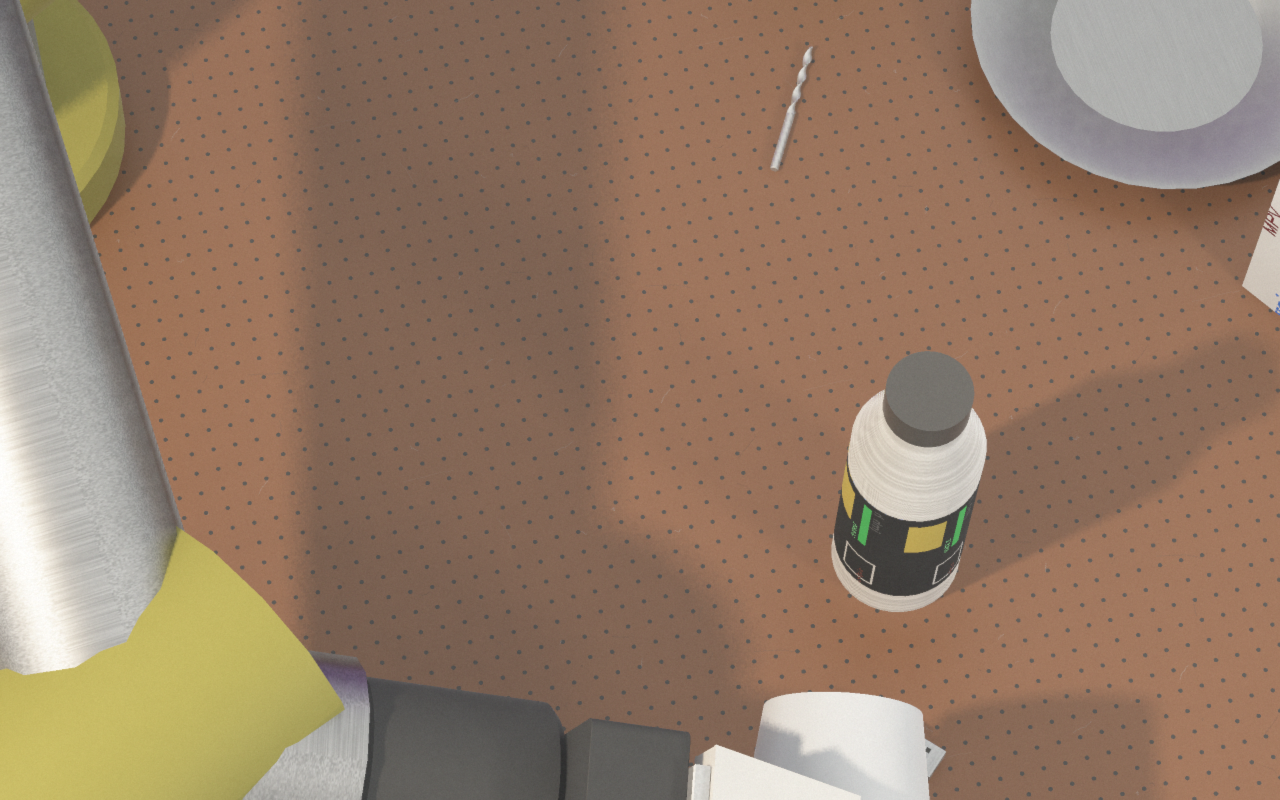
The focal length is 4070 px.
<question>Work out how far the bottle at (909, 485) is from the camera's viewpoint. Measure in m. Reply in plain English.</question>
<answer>Roughly 1.40 metres from the viewpoint.</answer>
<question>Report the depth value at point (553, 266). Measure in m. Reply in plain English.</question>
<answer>Close to 1.54 metres.</answer>
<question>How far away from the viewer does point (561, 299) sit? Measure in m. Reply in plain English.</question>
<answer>About 1.54 metres.</answer>
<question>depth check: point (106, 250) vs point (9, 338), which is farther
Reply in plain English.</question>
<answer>Point (106, 250).</answer>
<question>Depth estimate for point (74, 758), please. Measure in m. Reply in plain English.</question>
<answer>1.24 metres from the camera.</answer>
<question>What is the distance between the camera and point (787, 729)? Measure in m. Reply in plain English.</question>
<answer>Approximately 1.35 metres.</answer>
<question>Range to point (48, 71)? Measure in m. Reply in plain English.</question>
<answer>I'd estimate 1.53 metres.</answer>
